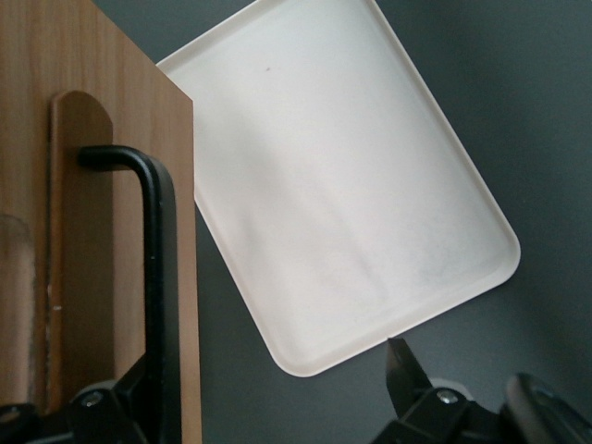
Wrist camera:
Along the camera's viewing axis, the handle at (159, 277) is 11.9 cm out.
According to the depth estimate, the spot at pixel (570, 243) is 34.0 cm from the camera.
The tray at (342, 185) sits 37.6 cm from the camera.
